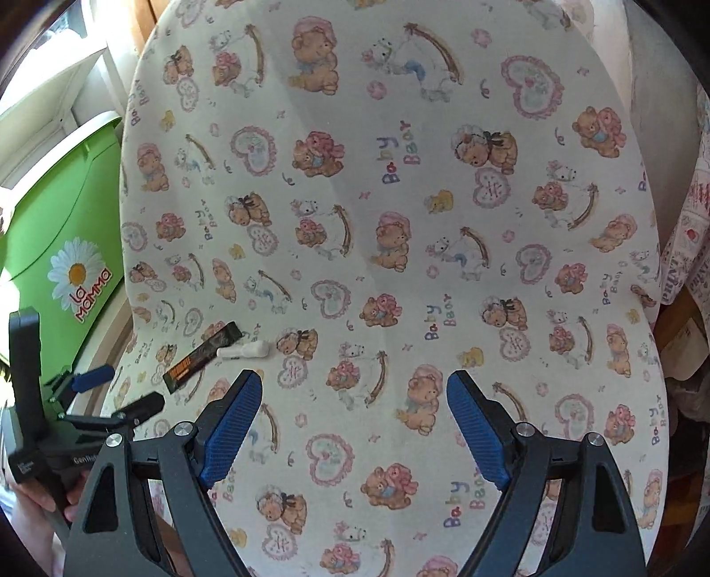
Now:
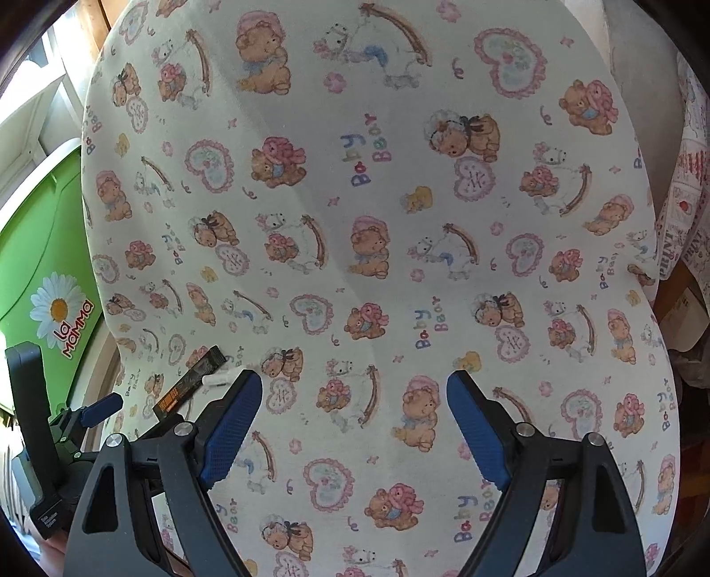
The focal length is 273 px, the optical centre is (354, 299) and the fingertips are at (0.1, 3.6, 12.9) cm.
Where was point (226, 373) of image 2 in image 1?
[241, 347]
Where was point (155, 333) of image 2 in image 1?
[172, 305]
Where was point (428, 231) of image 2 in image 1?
[446, 232]
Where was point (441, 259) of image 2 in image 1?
[456, 259]
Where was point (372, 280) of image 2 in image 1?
[390, 272]
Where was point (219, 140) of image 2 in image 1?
[266, 128]
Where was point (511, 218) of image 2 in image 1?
[523, 227]
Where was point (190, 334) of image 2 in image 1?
[208, 308]
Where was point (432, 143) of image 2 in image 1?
[457, 153]
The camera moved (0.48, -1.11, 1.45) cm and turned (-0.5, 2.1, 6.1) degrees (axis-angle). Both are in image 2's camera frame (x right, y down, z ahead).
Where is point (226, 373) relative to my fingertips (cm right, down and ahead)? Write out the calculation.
Same point in image 1: (241, 347)
Lens distortion: too large to triangulate
Depth ~ 20.7 cm
Right of the camera ~ -10.9 cm
Down from the camera ~ 6.3 cm
Offset = (right, down, depth) - fingertips = (-10.9, 6.3, 20.7) - (0.1, 3.6, 12.9) = (-11.0, 2.7, 7.8) cm
Between the fingers? no
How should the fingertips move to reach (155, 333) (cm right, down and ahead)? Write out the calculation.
Same point in image 1: (172, 305)
Lens distortion: too large to triangulate
Depth ~ 25.6 cm
Right of the camera ~ -23.5 cm
Down from the camera ~ 4.1 cm
Offset = (right, down, depth) - fingertips = (-23.5, 4.1, 25.6) - (0.1, 3.6, 12.9) = (-23.6, 0.5, 12.7) cm
Between the fingers? no
